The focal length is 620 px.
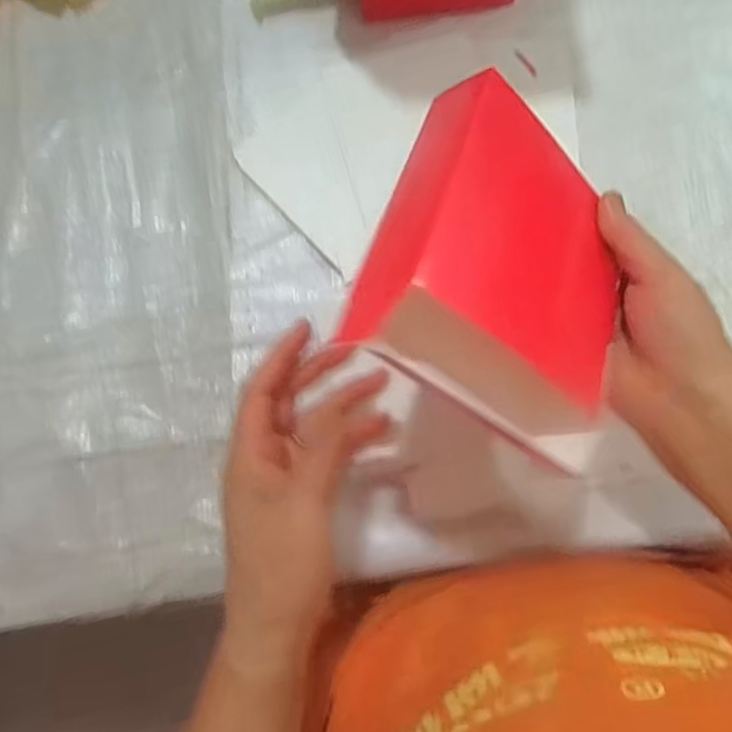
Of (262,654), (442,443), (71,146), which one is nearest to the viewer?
(262,654)

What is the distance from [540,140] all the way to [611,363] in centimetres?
12.1

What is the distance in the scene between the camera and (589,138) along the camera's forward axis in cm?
47.3

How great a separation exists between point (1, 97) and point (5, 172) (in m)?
0.06

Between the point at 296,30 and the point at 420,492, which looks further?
the point at 296,30

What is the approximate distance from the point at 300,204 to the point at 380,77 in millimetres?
123

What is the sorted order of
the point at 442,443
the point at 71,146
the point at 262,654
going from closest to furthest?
the point at 262,654
the point at 442,443
the point at 71,146

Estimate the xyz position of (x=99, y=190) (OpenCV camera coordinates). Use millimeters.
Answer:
(-204, -136, 466)

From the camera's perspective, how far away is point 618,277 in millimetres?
329

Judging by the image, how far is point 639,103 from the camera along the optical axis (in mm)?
473

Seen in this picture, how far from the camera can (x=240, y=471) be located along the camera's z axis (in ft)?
1.07

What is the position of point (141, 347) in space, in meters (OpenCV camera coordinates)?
(-0.161, -0.016, 0.453)

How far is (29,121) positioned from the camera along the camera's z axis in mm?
470

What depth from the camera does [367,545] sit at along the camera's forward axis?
16.94 inches

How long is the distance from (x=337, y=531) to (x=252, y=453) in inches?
4.94

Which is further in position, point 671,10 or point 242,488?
point 671,10

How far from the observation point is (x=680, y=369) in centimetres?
30.4

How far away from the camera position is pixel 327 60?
475mm

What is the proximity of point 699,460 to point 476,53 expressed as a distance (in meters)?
0.35

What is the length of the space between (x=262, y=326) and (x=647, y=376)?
0.26 metres

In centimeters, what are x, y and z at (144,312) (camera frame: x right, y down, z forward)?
(-16.1, -4.2, 45.6)

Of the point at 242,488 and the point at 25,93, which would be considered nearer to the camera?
the point at 242,488

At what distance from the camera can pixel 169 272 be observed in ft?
1.52
